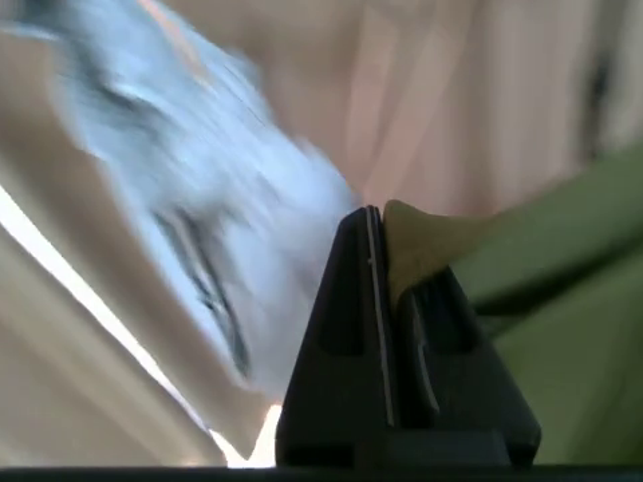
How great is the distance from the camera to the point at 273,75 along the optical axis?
0.62m

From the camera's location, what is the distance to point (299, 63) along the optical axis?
61.5 centimetres

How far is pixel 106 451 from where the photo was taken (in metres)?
0.94

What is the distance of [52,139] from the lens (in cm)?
57.9

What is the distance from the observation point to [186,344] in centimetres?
84.7

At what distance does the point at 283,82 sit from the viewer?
0.62 meters

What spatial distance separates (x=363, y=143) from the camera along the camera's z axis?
72.2cm

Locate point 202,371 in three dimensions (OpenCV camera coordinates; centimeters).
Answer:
(-23.9, 26.6, 90.1)

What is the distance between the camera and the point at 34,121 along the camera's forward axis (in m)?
0.56

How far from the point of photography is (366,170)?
75.3 cm
